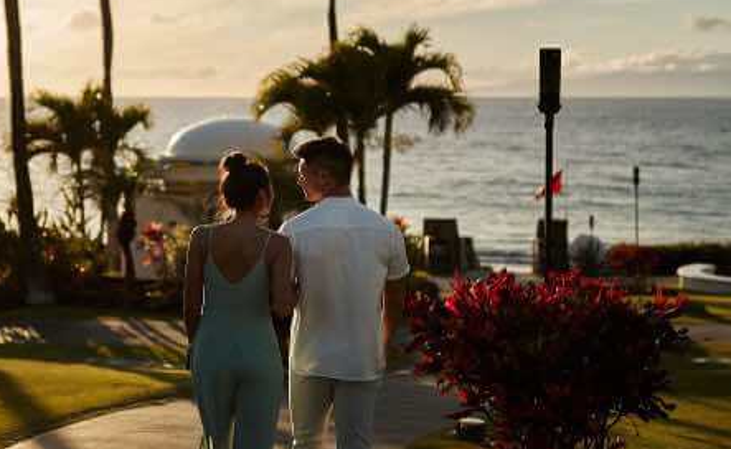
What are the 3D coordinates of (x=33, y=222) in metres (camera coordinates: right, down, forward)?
(-6.14, -0.03, 22.73)

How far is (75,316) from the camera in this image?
21192mm

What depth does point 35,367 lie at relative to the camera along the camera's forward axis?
13.3 m

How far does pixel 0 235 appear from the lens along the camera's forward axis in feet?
77.6

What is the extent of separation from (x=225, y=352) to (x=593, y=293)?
2299mm

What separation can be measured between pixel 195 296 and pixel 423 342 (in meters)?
1.78

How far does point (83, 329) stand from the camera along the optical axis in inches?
751

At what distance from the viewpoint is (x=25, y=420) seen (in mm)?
9802

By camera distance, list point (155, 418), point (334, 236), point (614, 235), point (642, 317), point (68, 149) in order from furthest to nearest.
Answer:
point (614, 235) → point (68, 149) → point (155, 418) → point (642, 317) → point (334, 236)

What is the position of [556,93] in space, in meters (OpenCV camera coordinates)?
(1.55, -1.08, 10.37)

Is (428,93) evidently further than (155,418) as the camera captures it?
Yes

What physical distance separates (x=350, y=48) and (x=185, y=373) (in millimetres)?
14951

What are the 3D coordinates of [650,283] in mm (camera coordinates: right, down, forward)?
(6767, 1372, 30828)

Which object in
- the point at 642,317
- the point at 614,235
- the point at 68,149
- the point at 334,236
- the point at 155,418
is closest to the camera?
the point at 334,236

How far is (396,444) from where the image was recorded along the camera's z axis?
933 centimetres

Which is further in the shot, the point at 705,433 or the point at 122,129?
the point at 122,129

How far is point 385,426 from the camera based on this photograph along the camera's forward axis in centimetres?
1010

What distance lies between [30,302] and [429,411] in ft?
44.9

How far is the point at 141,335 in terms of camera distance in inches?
718

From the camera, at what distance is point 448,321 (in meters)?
6.96

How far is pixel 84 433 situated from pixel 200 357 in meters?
3.89

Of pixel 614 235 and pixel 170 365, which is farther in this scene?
pixel 614 235

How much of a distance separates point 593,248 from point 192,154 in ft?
37.3
